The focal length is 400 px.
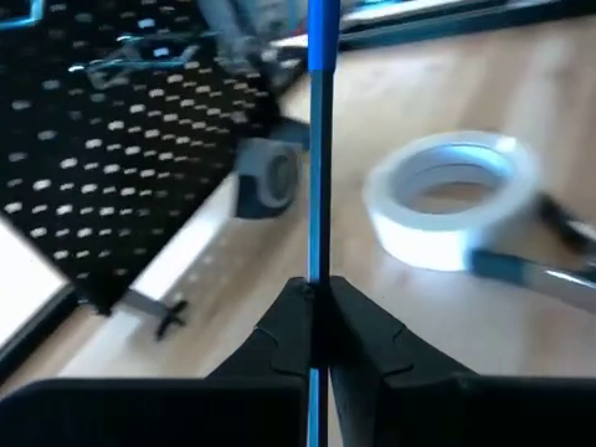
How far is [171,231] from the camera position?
0.39m

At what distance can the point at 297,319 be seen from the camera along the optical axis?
7.8 centimetres

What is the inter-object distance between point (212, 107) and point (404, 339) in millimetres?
386

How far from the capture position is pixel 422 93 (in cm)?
47.0

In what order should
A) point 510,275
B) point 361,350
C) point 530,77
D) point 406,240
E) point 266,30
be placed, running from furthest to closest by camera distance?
1. point 530,77
2. point 266,30
3. point 406,240
4. point 510,275
5. point 361,350

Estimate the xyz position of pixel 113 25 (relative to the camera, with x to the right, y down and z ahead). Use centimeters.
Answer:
(-14.6, -15.7, 31.3)

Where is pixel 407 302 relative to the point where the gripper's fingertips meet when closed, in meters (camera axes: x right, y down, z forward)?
(0.066, 0.033, 0.160)

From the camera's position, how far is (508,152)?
0.29 metres

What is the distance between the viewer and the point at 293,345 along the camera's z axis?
6.7cm

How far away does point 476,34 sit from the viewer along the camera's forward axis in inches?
21.07

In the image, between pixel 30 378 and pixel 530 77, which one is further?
pixel 530 77

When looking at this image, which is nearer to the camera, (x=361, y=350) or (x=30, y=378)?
(x=361, y=350)

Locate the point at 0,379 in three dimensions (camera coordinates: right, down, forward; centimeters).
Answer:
(-26.6, 14.0, 34.7)

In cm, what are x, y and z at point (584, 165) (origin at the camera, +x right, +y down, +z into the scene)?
(21.4, -4.3, 30.5)

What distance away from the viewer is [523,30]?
497 millimetres

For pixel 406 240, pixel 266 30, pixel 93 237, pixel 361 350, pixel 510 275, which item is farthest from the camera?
pixel 266 30

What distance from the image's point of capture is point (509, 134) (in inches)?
14.25

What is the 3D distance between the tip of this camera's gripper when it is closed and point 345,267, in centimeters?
20.5

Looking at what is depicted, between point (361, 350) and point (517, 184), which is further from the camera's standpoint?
point (517, 184)

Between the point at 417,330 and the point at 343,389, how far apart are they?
7.38 inches

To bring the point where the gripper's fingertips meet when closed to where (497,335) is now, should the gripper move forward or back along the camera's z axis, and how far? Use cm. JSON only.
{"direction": "forward", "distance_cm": 12.3}

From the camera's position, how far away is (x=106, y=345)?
341 millimetres

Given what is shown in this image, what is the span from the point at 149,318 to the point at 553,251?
1.023 feet

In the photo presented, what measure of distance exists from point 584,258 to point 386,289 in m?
0.12

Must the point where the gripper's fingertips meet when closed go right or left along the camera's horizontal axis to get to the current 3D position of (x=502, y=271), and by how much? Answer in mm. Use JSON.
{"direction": "right", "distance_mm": 116}

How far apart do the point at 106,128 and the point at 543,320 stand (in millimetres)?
336

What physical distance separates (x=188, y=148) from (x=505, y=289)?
30.0cm
